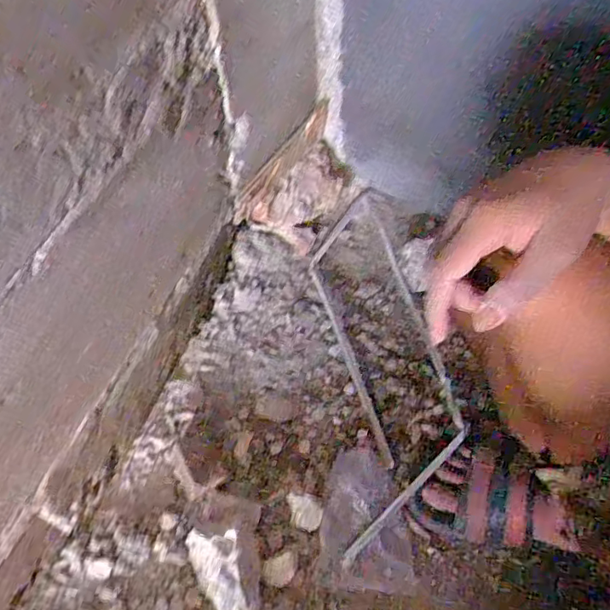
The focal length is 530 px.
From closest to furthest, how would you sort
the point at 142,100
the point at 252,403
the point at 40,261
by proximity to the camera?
the point at 40,261 → the point at 142,100 → the point at 252,403

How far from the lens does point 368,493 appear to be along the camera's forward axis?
2.113ft

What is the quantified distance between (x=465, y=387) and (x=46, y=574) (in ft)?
1.758

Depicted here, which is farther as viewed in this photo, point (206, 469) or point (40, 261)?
point (206, 469)

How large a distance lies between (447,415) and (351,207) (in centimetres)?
34.3

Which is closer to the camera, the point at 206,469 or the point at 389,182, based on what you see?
the point at 206,469

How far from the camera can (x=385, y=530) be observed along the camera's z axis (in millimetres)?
628

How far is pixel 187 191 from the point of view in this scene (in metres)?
0.548

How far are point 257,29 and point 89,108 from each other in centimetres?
38.9

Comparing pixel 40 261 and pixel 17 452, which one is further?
pixel 17 452

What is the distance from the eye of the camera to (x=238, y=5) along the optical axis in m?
0.656

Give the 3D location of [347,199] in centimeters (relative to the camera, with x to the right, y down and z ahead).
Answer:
(6.5, -16.2, 81.1)

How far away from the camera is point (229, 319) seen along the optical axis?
0.750 meters

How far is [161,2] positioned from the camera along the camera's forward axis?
16.34 inches

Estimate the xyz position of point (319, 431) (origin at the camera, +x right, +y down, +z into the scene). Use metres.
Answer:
(0.018, 0.164, 0.683)

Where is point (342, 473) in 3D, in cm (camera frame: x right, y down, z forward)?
(4.6, 20.9, 65.6)

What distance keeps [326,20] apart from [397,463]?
556mm

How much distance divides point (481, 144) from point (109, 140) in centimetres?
54.3

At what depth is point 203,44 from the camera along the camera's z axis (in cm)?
47.1

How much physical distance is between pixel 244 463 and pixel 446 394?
275mm

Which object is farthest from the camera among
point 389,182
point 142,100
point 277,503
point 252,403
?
point 389,182

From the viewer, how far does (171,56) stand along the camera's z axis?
0.448 meters

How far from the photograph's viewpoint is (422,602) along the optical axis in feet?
1.932
